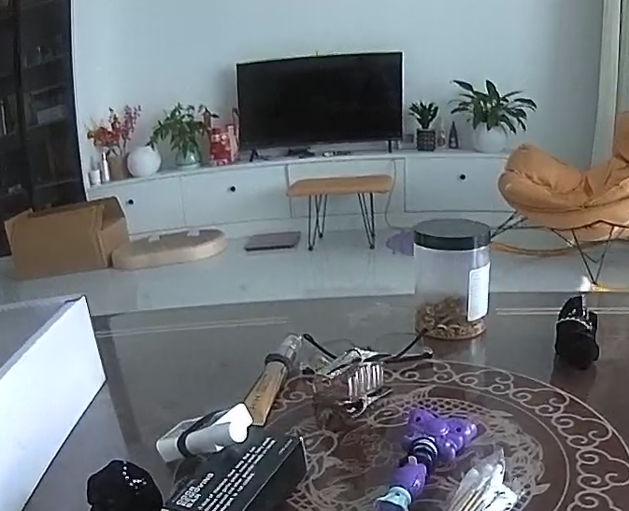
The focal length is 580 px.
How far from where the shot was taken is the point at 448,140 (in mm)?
3128

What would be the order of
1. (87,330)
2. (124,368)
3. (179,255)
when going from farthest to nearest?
1. (179,255)
2. (124,368)
3. (87,330)

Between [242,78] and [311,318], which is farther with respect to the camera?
[242,78]

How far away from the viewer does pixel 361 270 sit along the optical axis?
247.3 centimetres

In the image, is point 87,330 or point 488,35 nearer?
point 87,330

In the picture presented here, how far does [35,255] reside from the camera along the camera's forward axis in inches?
114.91

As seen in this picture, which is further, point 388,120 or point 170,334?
point 388,120

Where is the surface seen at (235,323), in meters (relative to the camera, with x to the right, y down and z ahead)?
(-0.104, 0.085, 0.747)

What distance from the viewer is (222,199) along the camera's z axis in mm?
3130

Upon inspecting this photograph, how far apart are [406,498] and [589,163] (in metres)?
3.156

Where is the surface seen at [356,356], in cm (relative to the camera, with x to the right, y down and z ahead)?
(3.7, 9.0, 50.9)

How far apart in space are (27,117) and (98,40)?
59.4cm

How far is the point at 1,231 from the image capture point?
10.842 ft

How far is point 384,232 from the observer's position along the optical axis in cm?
300.7

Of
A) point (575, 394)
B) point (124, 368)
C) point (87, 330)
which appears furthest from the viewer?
point (124, 368)

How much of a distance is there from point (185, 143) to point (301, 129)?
64.6cm

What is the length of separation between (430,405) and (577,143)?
9.785ft

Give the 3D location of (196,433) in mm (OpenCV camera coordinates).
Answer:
(-94, 131, 422)

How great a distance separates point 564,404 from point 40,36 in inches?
137.73

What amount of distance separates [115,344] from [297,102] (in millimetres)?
2555

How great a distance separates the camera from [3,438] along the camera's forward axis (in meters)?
0.400

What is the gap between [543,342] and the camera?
2.012 ft

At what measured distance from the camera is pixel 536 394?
0.506 m
